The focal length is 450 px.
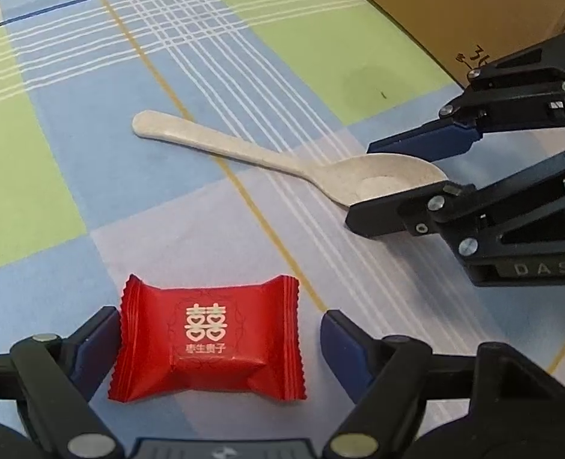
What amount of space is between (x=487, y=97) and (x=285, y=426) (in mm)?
164

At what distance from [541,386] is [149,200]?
0.168 metres

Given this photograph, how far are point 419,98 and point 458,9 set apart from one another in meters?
0.071

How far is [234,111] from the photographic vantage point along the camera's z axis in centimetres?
23.2

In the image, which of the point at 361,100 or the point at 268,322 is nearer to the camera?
the point at 268,322

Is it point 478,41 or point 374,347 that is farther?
point 478,41

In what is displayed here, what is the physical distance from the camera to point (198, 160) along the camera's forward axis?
0.211 metres

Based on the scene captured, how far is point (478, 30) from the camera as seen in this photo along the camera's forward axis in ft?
0.849

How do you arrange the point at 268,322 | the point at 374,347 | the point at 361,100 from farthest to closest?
1. the point at 361,100
2. the point at 268,322
3. the point at 374,347

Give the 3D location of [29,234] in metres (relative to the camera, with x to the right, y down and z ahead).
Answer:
(-0.107, 0.003, 0.170)

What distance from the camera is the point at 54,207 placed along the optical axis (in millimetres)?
179

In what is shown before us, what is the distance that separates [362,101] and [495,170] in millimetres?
97

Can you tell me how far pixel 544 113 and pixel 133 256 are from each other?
191 millimetres

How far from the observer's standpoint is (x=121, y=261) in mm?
176

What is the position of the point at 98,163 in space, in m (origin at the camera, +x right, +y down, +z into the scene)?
(-0.085, -0.031, 0.196)

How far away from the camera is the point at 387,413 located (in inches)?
2.83

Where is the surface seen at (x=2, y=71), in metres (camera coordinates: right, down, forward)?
(-0.157, -0.090, 0.208)

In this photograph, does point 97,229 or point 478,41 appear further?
point 478,41

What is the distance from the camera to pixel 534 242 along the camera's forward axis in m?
0.134

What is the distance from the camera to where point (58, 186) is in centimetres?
18.5

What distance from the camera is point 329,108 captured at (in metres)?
0.251

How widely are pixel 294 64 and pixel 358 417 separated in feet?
0.765

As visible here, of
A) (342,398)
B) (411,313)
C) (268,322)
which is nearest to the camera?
(268,322)
